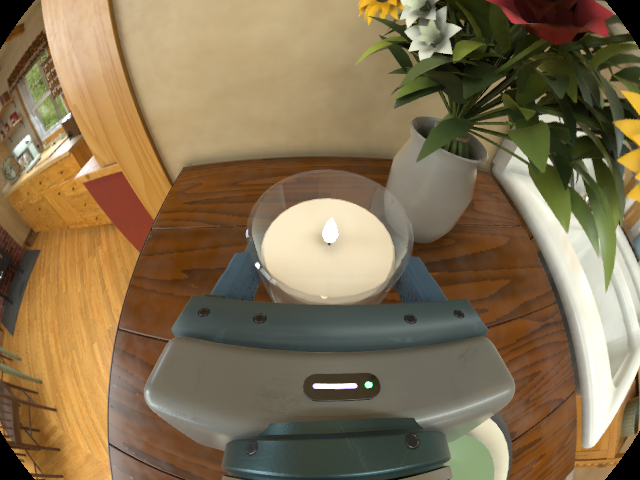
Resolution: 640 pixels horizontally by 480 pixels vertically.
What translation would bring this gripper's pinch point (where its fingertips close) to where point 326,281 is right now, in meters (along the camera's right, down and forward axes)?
(-0.002, 0.017, -0.043)

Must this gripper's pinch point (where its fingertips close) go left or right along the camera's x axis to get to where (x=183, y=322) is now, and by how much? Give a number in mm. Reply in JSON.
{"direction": "left", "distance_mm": 51}

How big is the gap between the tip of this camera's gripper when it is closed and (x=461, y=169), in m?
0.178

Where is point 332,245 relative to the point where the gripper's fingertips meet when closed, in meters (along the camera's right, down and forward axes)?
(0.002, -0.002, -0.029)

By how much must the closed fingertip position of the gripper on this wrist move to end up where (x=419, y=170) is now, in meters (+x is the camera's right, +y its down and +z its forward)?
(0.110, -0.086, 0.070)

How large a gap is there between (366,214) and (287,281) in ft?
0.230

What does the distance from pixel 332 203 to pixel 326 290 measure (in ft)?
0.212

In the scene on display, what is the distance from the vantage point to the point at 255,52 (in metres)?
0.259

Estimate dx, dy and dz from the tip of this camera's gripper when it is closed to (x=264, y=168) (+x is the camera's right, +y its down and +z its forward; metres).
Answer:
(-0.112, -0.143, 0.245)

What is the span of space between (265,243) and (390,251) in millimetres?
76

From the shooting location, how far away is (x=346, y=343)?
0.199 ft

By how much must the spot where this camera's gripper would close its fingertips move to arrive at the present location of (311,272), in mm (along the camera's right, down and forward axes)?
(-10, 13, -40)

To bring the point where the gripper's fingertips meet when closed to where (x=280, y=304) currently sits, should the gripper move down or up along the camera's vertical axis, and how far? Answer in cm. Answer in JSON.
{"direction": "down", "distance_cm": 1.7}

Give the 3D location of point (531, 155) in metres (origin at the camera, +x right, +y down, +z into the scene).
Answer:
(0.103, -0.041, 0.069)

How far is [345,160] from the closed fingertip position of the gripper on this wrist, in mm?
314

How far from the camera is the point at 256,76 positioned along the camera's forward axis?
295 mm

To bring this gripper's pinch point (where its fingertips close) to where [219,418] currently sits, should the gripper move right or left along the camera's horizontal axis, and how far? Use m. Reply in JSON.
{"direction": "left", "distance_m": 0.029}

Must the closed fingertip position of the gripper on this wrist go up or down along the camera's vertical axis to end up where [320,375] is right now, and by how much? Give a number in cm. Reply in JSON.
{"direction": "down", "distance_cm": 2.9}

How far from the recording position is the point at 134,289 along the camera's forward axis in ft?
0.828

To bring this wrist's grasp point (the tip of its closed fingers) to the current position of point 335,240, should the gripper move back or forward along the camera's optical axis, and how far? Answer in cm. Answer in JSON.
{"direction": "back", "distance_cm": 2.7}
